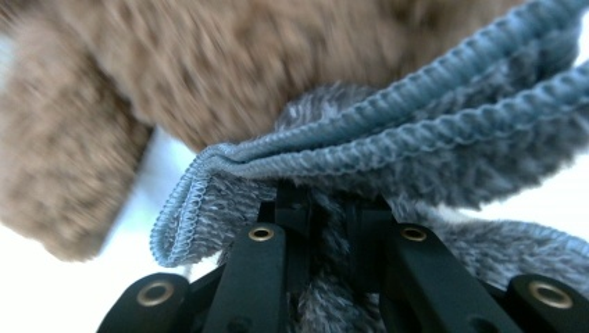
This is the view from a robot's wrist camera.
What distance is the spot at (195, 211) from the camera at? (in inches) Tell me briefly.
3.9 inches from the camera.

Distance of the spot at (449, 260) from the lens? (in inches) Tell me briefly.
2.4 inches or so.

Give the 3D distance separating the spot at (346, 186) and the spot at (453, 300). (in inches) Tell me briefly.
approx 1.6 inches

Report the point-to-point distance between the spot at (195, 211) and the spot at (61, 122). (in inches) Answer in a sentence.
The distance is about 2.4 inches.

